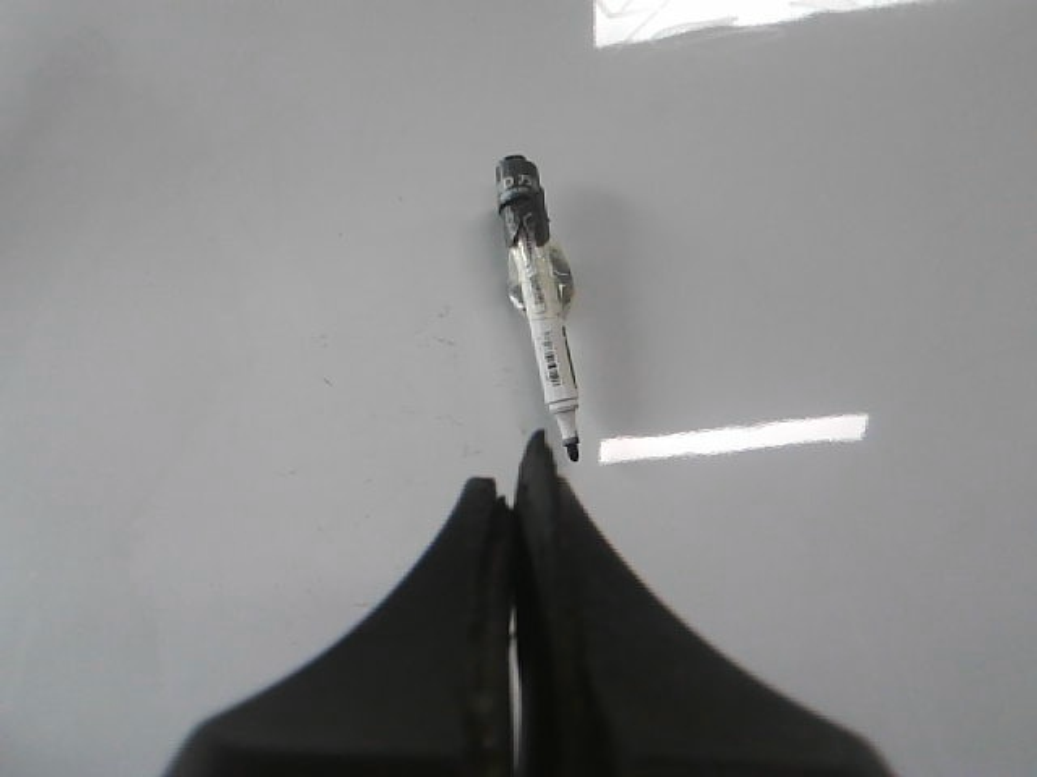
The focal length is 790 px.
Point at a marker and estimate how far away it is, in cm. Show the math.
Position in the image: (550, 331)
Endpoints: (523, 157), (560, 441)
Apparent size = √((560 − 523)² + (441 − 157)²) = 286 px
True size ≈ 12.8 cm
Depth = focal length × true size ÷ apparent size = 790 × 12.8 ÷ 286 = 35.4 cm
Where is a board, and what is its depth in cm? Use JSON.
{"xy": [242, 242], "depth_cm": 37.4}
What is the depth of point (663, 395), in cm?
35.9
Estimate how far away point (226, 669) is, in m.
0.339
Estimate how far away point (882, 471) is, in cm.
34.9
